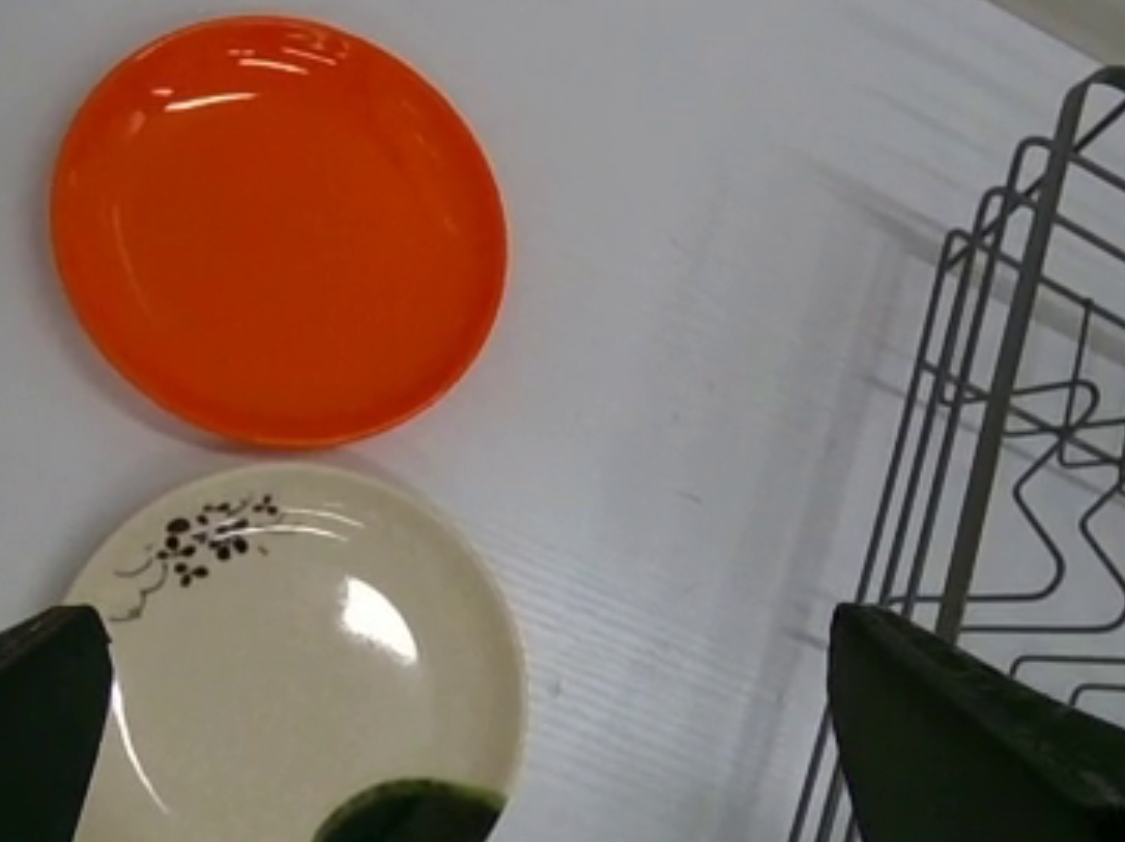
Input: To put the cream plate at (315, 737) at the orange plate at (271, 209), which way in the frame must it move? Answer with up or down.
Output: Up.
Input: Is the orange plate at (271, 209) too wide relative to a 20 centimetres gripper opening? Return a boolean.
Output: False
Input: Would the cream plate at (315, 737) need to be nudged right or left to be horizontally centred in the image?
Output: Right.
